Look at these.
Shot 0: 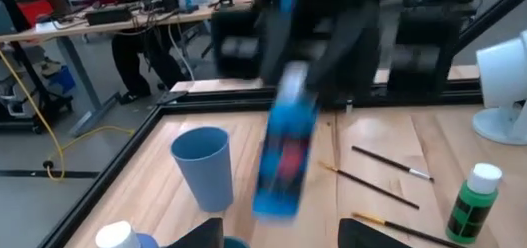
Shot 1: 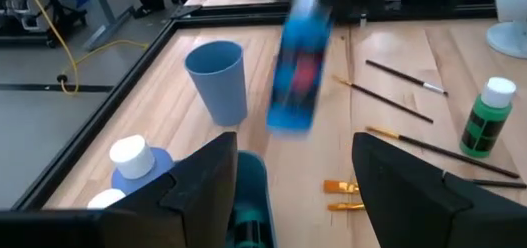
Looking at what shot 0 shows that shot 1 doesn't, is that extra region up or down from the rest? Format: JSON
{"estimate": "up"}
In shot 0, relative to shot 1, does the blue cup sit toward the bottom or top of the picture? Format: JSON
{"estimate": "bottom"}
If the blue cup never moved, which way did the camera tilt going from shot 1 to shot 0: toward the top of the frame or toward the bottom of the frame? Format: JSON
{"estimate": "toward the top of the frame"}
